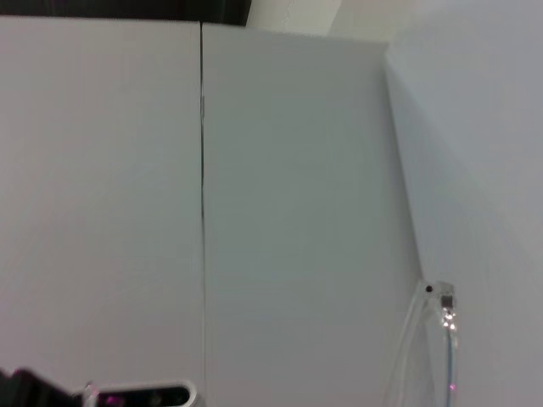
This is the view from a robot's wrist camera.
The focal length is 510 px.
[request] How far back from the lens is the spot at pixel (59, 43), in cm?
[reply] approximately 93.9 cm
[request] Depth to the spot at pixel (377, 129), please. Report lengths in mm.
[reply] approximately 976 mm
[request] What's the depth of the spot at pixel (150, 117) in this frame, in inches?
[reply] approximately 36.1 in
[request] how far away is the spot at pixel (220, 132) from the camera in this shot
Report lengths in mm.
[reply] approximately 924 mm
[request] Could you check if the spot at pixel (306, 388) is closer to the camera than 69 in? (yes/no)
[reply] yes
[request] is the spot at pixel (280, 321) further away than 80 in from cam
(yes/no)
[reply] no
